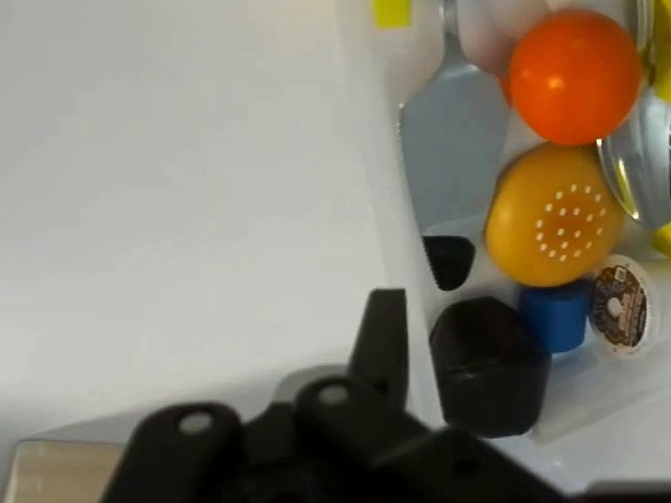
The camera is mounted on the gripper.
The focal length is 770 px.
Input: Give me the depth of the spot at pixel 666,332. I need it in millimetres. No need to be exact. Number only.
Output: 372
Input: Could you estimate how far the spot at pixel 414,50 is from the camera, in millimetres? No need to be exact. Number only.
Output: 302
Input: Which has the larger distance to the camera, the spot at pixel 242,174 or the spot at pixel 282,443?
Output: spot at pixel 242,174
